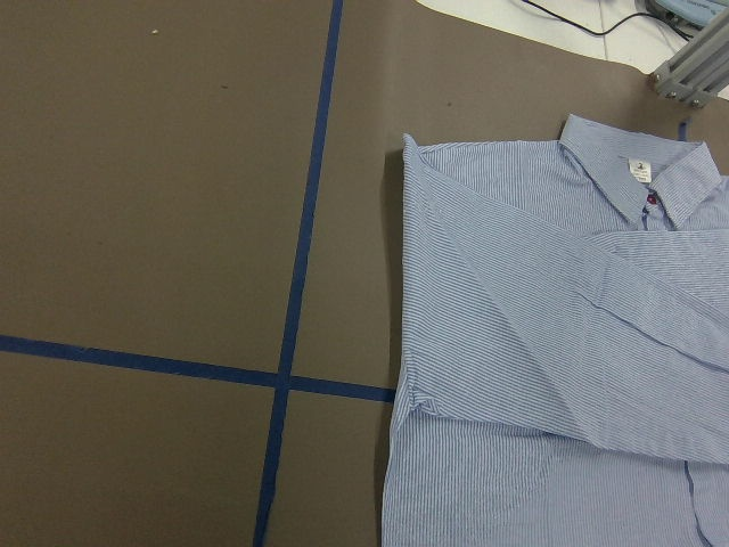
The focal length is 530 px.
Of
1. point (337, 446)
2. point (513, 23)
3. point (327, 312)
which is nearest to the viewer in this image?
point (337, 446)

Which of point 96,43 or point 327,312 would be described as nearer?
point 327,312

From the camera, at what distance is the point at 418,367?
398 mm

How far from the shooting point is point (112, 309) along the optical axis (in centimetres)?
36.4

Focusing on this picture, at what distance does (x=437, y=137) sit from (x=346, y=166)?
99mm

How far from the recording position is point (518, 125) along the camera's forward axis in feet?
1.736

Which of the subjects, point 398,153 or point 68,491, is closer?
point 68,491

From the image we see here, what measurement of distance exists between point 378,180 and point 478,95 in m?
0.157

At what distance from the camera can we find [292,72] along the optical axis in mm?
477

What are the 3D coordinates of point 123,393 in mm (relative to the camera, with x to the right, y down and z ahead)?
(-159, 77, 348)

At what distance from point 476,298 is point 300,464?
0.194m

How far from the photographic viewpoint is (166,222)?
397 mm

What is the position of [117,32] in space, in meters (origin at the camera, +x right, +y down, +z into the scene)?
(-0.208, -0.205, 0.443)

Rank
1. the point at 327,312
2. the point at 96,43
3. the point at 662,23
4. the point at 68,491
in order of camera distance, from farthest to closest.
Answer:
the point at 662,23, the point at 96,43, the point at 327,312, the point at 68,491

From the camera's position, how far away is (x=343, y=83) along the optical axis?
1.602 feet

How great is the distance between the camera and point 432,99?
51.1 cm

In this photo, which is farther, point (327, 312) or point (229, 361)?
point (327, 312)

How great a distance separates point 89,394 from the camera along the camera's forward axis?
0.342 meters

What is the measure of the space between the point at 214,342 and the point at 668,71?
557 mm

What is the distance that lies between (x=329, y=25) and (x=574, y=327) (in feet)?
1.183

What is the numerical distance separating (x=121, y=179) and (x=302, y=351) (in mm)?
188

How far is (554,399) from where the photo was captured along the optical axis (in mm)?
428

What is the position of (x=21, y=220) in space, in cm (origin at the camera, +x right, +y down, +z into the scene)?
(-24.1, -3.9, 36.9)
